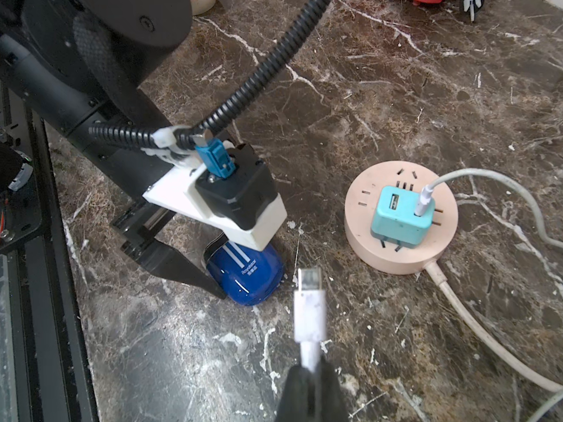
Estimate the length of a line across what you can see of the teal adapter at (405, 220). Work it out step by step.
Actual size ≈ 3.9 cm
Edge pixels: (375, 211), (428, 228)
Size in the image = √((428 - 375)² + (228 - 211)²) = 56 px
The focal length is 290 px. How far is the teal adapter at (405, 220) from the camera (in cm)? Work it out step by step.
Depth = focal length · actual size / size in the image = 290 · 3.9 / 56 = 20.2 cm
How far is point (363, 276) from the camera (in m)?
0.267
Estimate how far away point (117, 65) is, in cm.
13.1
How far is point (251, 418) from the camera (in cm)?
22.6
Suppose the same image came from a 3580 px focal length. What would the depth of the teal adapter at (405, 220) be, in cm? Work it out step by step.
Depth = focal length · actual size / size in the image = 3580 · 3.9 / 56 = 249.3 cm
